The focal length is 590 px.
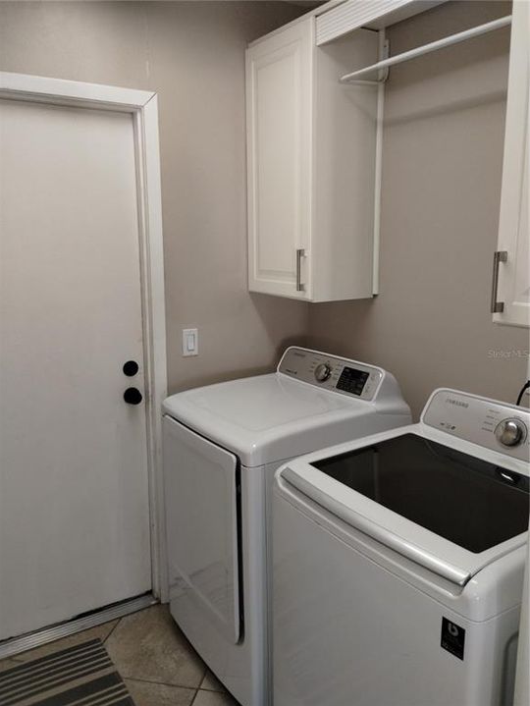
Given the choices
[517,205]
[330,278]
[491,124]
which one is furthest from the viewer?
[330,278]

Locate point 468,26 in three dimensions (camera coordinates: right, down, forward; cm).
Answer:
(66, -105, 189)

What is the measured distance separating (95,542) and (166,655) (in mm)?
528

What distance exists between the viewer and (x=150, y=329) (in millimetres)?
2349

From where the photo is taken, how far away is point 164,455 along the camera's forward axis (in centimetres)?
230

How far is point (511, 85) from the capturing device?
4.48ft

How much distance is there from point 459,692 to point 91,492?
65.9 inches

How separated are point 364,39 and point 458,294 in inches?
39.0

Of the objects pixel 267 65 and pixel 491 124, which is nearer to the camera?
pixel 491 124

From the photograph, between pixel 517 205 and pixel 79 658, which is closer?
pixel 517 205

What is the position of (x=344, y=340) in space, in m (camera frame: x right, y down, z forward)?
(0.35, -0.06, 2.58)

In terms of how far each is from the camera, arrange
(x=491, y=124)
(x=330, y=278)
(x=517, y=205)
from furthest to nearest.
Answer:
(x=330, y=278) → (x=491, y=124) → (x=517, y=205)

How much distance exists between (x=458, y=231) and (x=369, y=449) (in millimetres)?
835

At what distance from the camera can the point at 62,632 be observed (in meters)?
2.38

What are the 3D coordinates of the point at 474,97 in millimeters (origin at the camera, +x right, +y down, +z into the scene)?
(679, -827, 1903)

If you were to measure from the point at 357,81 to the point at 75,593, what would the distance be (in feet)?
7.55

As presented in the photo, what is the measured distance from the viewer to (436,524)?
4.30 feet

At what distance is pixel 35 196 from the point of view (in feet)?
6.91

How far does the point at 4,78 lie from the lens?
1930 millimetres

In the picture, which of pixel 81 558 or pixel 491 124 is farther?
pixel 81 558

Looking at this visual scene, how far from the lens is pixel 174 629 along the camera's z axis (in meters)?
2.41

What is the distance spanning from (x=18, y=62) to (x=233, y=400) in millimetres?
1361

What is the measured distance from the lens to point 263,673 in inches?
74.7
